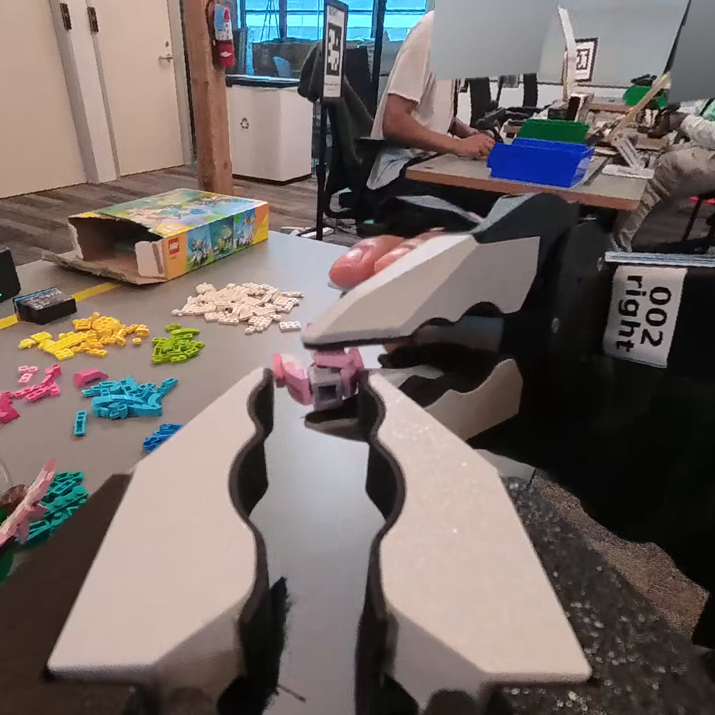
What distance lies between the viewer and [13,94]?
3759 millimetres

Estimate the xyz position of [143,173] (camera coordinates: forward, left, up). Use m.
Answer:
(4.845, 2.011, 1.649)

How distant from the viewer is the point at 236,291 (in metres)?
0.696

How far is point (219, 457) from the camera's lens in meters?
0.095

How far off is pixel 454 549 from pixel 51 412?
1.494ft

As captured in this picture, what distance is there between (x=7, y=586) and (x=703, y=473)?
1.127ft

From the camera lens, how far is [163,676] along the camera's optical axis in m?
0.056

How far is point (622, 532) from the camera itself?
333mm

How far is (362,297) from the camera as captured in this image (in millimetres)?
141

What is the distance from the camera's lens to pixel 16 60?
3737 millimetres

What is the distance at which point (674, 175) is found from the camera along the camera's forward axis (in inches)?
115.89

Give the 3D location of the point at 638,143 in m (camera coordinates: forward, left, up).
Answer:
(2.565, -1.237, 0.922)

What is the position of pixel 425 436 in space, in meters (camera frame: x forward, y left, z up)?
(0.105, -0.013, -0.017)

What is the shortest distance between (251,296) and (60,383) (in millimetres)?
282

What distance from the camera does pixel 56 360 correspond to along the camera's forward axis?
1.673 ft
